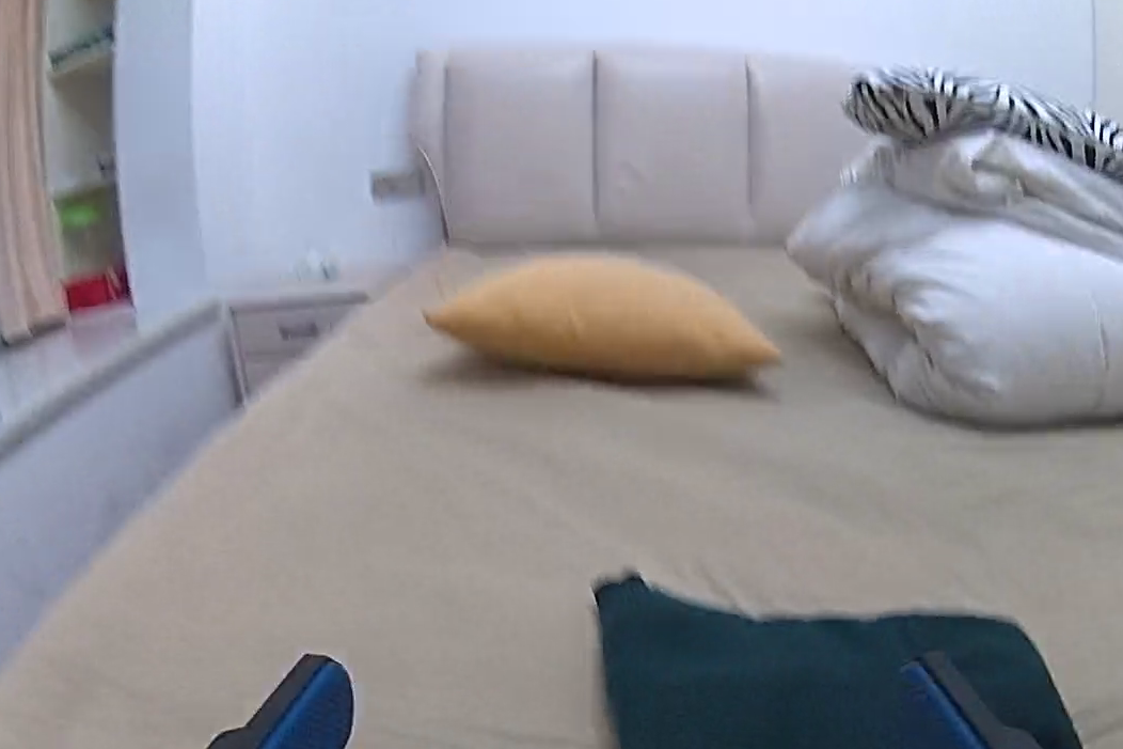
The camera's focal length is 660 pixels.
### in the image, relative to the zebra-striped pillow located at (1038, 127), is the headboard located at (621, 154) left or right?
Left.

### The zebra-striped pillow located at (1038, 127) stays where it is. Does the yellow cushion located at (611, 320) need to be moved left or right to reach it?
Right.

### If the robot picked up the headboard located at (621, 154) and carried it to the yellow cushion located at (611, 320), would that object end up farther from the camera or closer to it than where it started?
Closer.

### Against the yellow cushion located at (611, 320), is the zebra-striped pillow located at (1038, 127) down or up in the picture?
Up.

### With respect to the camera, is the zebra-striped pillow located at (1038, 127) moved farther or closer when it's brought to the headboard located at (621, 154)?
Farther.

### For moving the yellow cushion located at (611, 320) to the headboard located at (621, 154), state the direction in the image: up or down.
Up.

